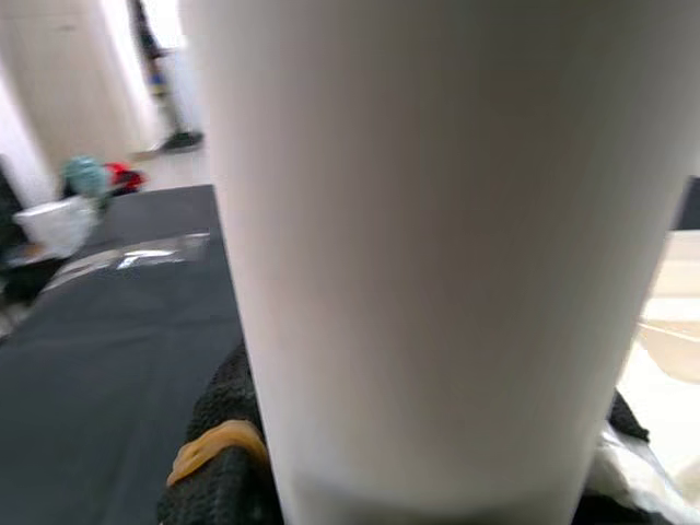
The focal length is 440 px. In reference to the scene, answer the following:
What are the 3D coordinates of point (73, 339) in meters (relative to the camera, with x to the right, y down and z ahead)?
(-0.236, 0.069, 0.380)

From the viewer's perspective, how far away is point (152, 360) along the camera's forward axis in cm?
35.3

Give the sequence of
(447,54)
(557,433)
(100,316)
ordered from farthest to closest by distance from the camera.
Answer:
(100,316)
(557,433)
(447,54)

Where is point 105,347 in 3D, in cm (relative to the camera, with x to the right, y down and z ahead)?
(-20.3, 7.4, 36.9)

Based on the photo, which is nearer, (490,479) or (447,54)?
(447,54)

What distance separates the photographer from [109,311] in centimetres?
41.4

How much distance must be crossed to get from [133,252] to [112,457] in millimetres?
288

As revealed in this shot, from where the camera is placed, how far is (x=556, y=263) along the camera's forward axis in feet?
0.144

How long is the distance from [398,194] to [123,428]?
0.322 meters

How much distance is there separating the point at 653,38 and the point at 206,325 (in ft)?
1.279

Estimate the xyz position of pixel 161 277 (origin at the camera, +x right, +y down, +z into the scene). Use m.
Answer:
(-0.195, 0.019, 0.461)

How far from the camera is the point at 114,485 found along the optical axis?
0.856 feet

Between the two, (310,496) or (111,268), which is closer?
(310,496)

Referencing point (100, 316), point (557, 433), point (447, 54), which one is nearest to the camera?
point (447, 54)

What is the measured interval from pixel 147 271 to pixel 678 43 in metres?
0.498

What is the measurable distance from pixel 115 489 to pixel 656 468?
0.284 meters

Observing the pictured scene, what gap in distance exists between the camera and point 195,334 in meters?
0.379

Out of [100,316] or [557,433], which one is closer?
[557,433]

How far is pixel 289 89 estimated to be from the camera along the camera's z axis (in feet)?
0.134

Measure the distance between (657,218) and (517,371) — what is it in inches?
0.86

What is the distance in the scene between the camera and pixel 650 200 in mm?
44

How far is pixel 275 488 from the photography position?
0.209 feet

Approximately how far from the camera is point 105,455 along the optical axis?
27.8 cm
